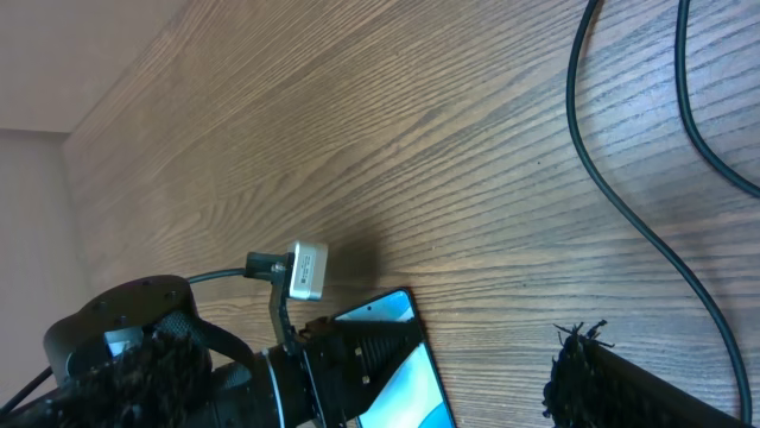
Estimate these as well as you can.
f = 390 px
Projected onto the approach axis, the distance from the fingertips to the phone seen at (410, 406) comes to 5.8 inches.
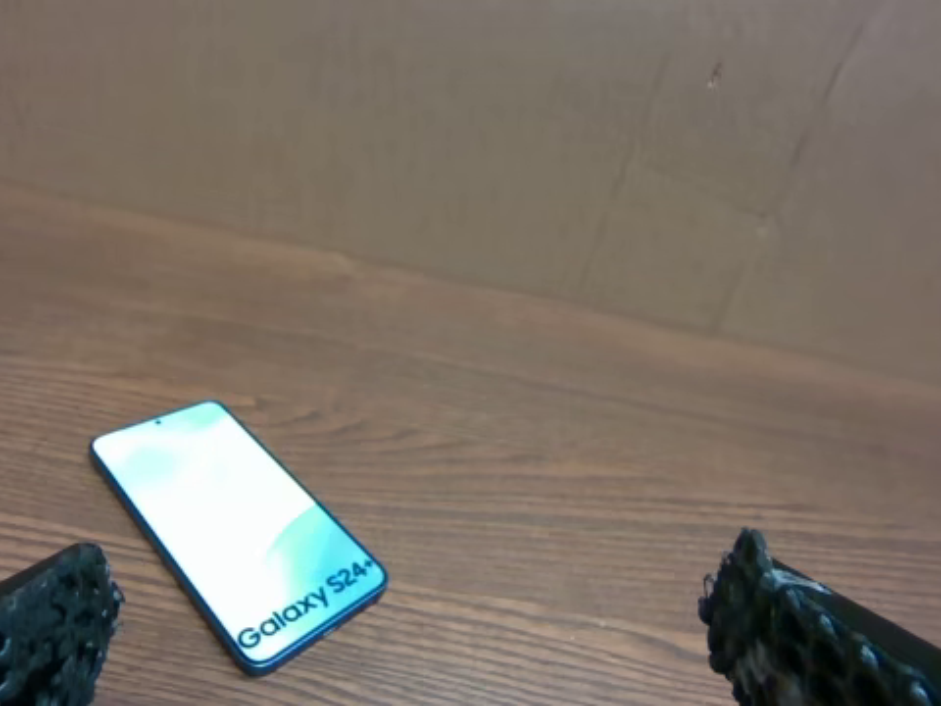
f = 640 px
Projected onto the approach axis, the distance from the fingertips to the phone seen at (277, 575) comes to 5.4 inches.
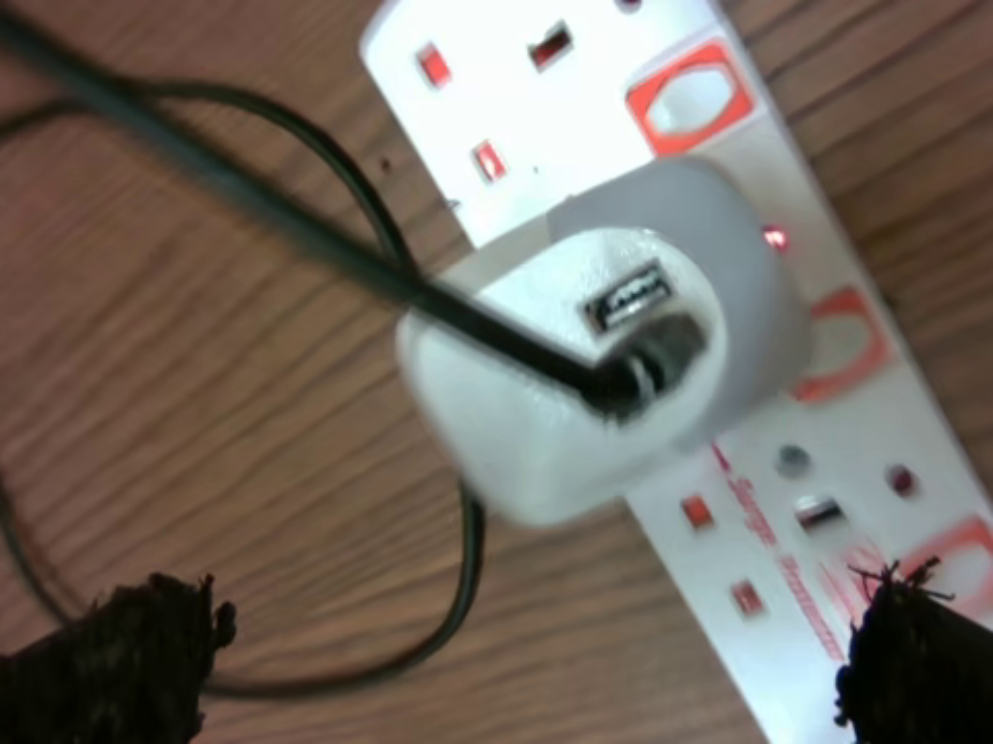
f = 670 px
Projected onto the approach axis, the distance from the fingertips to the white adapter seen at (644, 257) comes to 1.1 inches.
